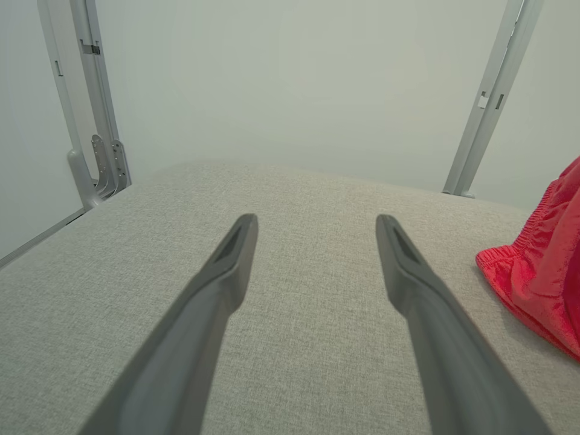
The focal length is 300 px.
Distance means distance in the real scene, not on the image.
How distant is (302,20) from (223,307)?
0.750 meters

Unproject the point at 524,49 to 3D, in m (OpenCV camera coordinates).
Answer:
(0.521, -0.373, 0.594)

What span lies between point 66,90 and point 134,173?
0.954ft

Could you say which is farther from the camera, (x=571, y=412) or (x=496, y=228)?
(x=496, y=228)

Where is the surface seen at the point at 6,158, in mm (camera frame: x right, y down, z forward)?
(-602, -125, 631)

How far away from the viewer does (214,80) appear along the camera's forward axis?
764 millimetres

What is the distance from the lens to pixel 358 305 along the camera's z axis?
255mm

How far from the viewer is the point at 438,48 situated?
62.5 centimetres

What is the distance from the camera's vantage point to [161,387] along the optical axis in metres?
0.057

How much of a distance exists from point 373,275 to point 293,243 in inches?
3.55

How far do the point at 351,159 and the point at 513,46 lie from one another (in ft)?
1.453

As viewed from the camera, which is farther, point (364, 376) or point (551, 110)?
point (551, 110)

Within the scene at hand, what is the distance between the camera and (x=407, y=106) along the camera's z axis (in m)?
0.699

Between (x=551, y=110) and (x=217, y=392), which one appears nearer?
(x=217, y=392)

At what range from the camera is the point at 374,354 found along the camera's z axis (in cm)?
22.0

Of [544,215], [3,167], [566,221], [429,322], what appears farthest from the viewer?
[3,167]

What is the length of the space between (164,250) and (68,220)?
0.711m

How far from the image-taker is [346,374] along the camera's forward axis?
0.685 ft

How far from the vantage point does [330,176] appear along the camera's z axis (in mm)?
486

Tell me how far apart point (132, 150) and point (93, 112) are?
0.478 ft

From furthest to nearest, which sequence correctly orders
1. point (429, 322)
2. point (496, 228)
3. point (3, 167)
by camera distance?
point (3, 167)
point (496, 228)
point (429, 322)

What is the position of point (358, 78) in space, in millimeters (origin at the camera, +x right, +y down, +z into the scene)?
(167, -338, 692)

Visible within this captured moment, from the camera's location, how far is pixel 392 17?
61.6 centimetres
